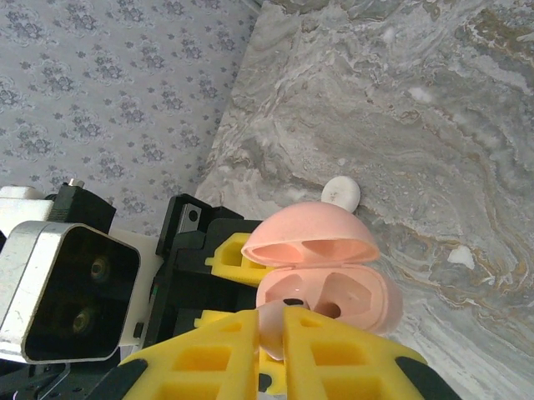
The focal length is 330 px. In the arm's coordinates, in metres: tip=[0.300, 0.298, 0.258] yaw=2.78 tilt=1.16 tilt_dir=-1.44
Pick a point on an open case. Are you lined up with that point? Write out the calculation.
Open case: at (334, 283)
Spot straight below the gripper: (271, 323)
Error right in the image ≈ 0.009 m
Error up in the image ≈ 0.012 m
Image right, in the arm's axes = (cos(yaw), sin(yaw)) = (cos(2.78), sin(2.78)) = (-0.935, 0.354)
Image up, in the arm's axes = (-sin(yaw), cos(yaw)) = (-0.354, -0.935)
Move = error right * image right + error up * image up = 0.009 * (-0.935, 0.354) + 0.012 * (-0.354, -0.935) = (-0.013, -0.008) m
Goal = tip + move = (0.300, 0.298) + (-0.013, -0.008) = (0.287, 0.290) m
Length of the move = sqrt((-0.013)^2 + (-0.008)^2) = 0.015 m
Lined up (within 0.02 m)? 0.015 < 0.02, so yes
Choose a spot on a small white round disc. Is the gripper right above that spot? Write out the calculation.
Small white round disc: at (340, 192)
Spot straight below the gripper: (271, 323)
Error right in the image ≈ -0.109 m, ignoring height (the point only appears right of the landing spot because of the viewpoint)
Error up in the image ≈ 0.173 m
Image right, in the arm's axes = (cos(yaw), sin(yaw)) = (cos(2.78), sin(2.78)) = (-0.935, 0.354)
Image up, in the arm's axes = (-sin(yaw), cos(yaw)) = (-0.354, -0.935)
Move = error right * image right + error up * image up = -0.109 * (-0.935, 0.354) + 0.173 * (-0.354, -0.935) = (0.041, -0.200) m
Goal = tip + move = (0.300, 0.298) + (0.041, -0.200) = (0.341, 0.098) m
Length of the move = sqrt(0.041^2 + (-0.200)^2) = 0.204 m
Lined up (within 0.02 m)? 0.204 >= 0.02, so no
